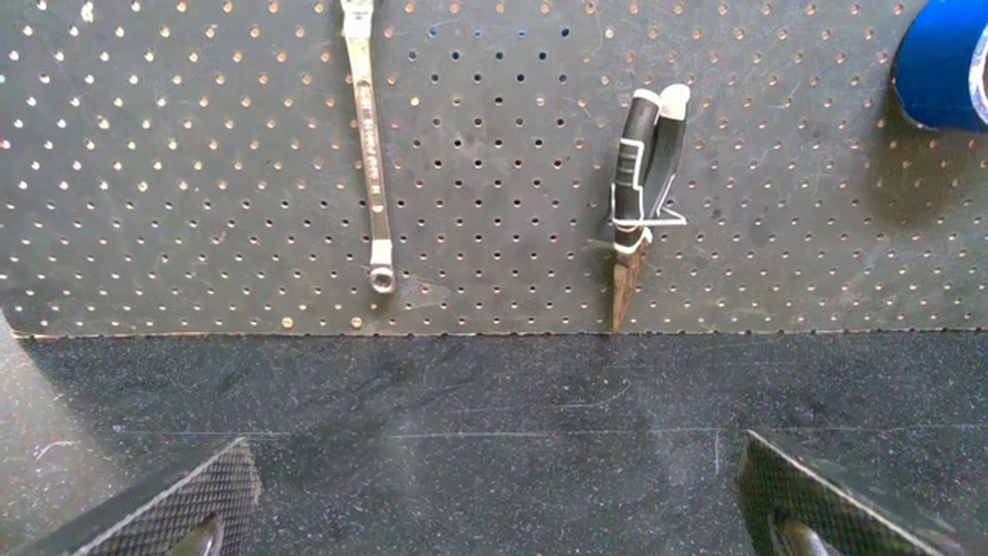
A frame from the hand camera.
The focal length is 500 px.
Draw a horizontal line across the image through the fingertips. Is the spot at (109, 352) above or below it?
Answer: above
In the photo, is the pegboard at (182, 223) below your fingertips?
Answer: no
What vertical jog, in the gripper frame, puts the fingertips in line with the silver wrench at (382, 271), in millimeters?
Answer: 72mm down
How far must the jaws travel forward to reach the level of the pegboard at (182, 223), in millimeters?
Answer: 237mm
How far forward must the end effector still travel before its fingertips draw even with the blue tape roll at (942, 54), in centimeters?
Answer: 24.8cm
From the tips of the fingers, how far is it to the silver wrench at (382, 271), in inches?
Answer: 10.1in
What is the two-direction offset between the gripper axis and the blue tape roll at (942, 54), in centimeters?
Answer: 23.9cm to the right / 6.2cm up
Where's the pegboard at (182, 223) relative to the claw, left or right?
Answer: left
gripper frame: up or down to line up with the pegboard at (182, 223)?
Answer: down
